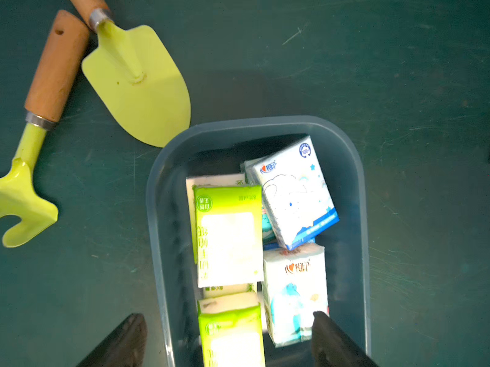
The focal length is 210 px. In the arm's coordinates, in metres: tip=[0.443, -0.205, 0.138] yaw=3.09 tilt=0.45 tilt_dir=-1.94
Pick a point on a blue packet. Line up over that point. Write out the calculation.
Blue packet: at (295, 292)
Spot straight below the gripper: (217, 259)
Gap right in the image ≈ 0.066 m
Gap up in the image ≈ -0.031 m
Image right, in the arm's axes = (cos(yaw), sin(yaw)) = (cos(3.09), sin(3.09)) = (-0.999, 0.052)
Image up, in the arm's axes = (-sin(yaw), cos(yaw)) = (-0.052, -0.999)
Move = gap right × image right + gap up × image up = 0.066 × (-0.999, 0.052) + (-0.031) × (-0.052, -0.999) = (-0.064, 0.034) m
Target = tip + move = (0.443, -0.205) + (-0.064, 0.034) = (0.379, -0.171) m
Length of the move = √((-0.064)² + 0.034²) = 0.072 m
Already lined up (within 0.02 m)? 0.072 ≥ 0.02, so no
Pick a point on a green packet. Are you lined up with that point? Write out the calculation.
Green packet: at (228, 235)
Spot straight below the gripper: (217, 259)
Gap right in the image ≈ 0.009 m
Gap up in the image ≈ 0.017 m
Image right, in the arm's axes = (cos(yaw), sin(yaw)) = (cos(3.09), sin(3.09)) = (-0.999, 0.052)
Image up, in the arm's axes = (-sin(yaw), cos(yaw)) = (-0.052, -0.999)
Move = gap right × image right + gap up × image up = 0.009 × (-0.999, 0.052) + 0.017 × (-0.052, -0.999) = (-0.010, -0.017) m
Target = tip + move = (0.443, -0.205) + (-0.010, -0.017) = (0.433, -0.222) m
Length of the move = √((-0.010)² + (-0.017)²) = 0.01972 m
Lined up (within 0.02 m)? 0.01972 < 0.02, so yes
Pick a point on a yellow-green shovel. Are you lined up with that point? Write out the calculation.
Yellow-green shovel: at (135, 86)
Spot straight below the gripper: (217, 259)
Gap right in the image ≈ -0.068 m
Gap up in the image ≈ 0.137 m
Image right, in the arm's axes = (cos(yaw), sin(yaw)) = (cos(3.09), sin(3.09)) = (-0.999, 0.052)
Image up, in the arm's axes = (-sin(yaw), cos(yaw)) = (-0.052, -0.999)
Move = gap right × image right + gap up × image up = -0.068 × (-0.999, 0.052) + 0.137 × (-0.052, -0.999) = (0.061, -0.140) m
Target = tip + move = (0.443, -0.205) + (0.061, -0.140) = (0.504, -0.345) m
Length of the move = √(0.061² + (-0.140)²) = 0.153 m
Lined up (within 0.02 m)? 0.153 ≥ 0.02, so no
